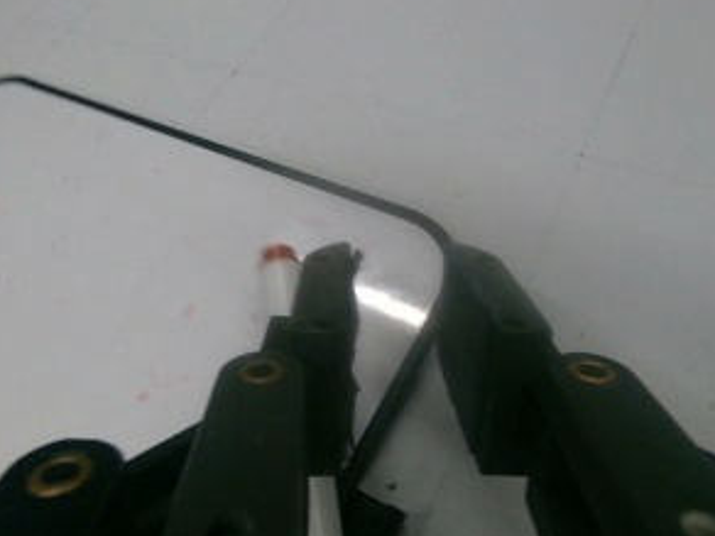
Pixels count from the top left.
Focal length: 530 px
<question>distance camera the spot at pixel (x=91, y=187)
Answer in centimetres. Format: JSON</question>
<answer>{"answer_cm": 16.8}</answer>
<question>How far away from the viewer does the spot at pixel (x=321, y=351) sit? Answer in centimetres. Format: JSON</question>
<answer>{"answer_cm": 7.7}</answer>
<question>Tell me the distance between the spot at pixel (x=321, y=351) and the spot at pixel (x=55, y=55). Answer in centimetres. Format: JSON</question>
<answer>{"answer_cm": 20.7}</answer>
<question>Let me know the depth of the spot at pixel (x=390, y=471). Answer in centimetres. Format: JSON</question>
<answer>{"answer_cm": 11.2}</answer>
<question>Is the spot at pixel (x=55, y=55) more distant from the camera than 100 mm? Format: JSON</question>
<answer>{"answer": true}</answer>
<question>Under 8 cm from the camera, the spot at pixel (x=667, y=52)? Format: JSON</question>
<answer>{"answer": false}</answer>
